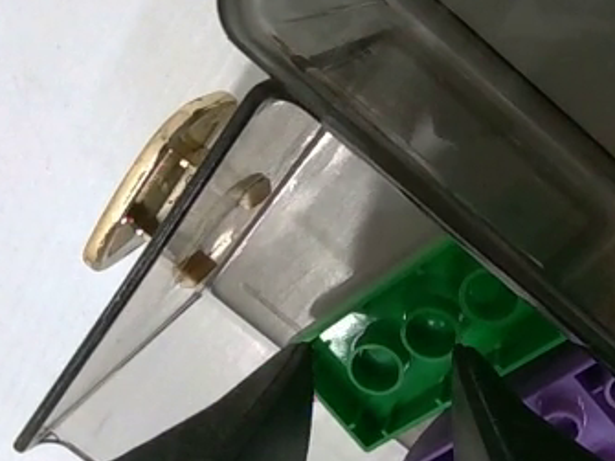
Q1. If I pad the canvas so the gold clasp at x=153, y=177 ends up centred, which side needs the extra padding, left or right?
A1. left

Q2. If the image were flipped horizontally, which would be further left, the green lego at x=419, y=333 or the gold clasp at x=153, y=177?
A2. the green lego

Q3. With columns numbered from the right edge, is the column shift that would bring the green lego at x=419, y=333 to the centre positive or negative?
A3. positive

